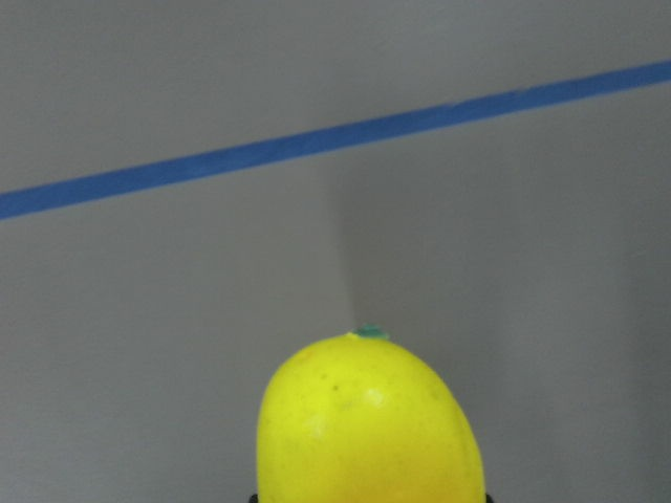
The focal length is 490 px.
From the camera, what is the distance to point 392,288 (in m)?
0.23

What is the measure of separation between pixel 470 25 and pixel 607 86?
7.8cm

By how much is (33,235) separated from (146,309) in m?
0.06

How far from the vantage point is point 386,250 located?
9.03 inches

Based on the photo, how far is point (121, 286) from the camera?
21.1cm

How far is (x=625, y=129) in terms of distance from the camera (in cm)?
24.5

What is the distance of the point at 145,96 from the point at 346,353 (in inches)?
5.45

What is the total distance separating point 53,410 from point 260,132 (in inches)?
5.92

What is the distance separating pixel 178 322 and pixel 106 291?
1.30 inches

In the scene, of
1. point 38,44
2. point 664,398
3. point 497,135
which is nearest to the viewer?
point 38,44

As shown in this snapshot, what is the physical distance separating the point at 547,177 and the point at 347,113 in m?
0.10

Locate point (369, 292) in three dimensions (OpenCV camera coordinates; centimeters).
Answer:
(1.6, 1.8, 23.0)

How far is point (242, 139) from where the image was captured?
0.21 metres

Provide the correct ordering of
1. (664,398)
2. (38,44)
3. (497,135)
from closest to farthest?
1. (38,44)
2. (497,135)
3. (664,398)

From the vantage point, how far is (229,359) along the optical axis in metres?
0.22

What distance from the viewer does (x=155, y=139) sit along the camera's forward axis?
208 millimetres

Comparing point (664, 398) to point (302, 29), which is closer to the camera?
point (302, 29)

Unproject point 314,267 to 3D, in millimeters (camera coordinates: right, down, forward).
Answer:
(-10, 6, 224)

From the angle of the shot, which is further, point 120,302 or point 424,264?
point 424,264

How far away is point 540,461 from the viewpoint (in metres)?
0.25

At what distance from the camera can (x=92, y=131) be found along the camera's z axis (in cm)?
20.4

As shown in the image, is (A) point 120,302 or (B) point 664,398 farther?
(B) point 664,398

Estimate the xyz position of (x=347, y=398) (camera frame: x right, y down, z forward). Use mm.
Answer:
(3, 43, 145)
